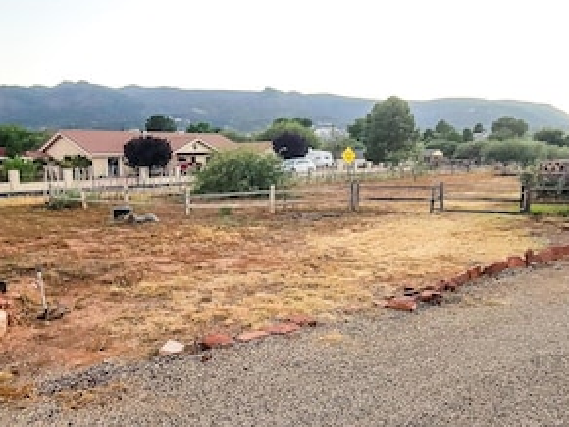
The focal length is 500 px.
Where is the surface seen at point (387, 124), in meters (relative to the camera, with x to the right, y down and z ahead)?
(11.32, -9.55, 56.07)

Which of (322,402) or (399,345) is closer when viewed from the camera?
(322,402)

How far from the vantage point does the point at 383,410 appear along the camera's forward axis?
11.3ft

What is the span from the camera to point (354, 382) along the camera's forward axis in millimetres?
3896

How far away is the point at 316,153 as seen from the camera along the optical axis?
225 ft

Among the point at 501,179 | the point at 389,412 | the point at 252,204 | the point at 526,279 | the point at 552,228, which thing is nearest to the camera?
the point at 389,412

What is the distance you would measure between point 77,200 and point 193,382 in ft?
61.9

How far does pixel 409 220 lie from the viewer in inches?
581

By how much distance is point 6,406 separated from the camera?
353 centimetres

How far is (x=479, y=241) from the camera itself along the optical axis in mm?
10835

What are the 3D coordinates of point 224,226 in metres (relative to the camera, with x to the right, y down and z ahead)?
(-1.69, 0.43, 14.17)

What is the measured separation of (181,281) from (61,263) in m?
2.80

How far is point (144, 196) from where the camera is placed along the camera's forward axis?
2433cm

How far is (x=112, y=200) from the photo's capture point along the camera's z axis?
72.7 ft

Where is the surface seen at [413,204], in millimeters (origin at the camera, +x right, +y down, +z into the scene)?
(4945, -246, 19449)

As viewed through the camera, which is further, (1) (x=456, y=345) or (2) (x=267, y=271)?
(2) (x=267, y=271)

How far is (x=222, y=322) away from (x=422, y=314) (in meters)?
2.28

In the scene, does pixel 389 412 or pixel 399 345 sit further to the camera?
pixel 399 345

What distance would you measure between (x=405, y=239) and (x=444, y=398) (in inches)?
310

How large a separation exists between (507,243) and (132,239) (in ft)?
27.5

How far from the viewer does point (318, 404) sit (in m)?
3.54

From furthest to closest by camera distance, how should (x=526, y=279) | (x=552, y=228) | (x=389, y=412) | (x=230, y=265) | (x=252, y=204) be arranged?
(x=252, y=204)
(x=552, y=228)
(x=230, y=265)
(x=526, y=279)
(x=389, y=412)

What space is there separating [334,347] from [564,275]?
475 centimetres
